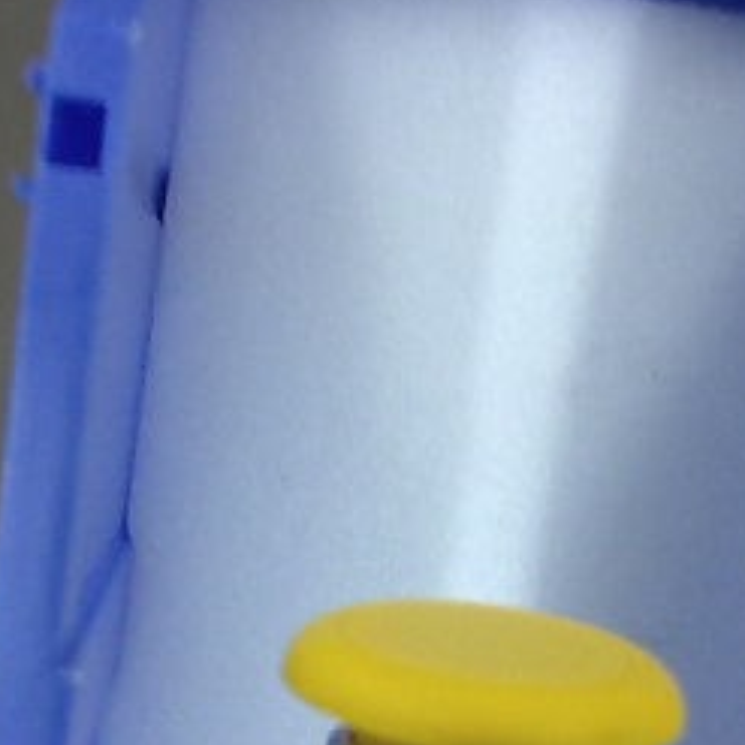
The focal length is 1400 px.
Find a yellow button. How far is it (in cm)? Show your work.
Location: (481, 707)
Opposite edges: (297, 692), (682, 724)
Apparent span = √((682 - 297)² + (724 - 692)²) = 386 px
Real span ≈ 4.0 cm
Depth = focal length · real span / apparent span = 1400 · 4.0 / 386 = 14.5 cm
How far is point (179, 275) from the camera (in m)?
0.310
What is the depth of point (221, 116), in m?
0.307
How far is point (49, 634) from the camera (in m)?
0.213
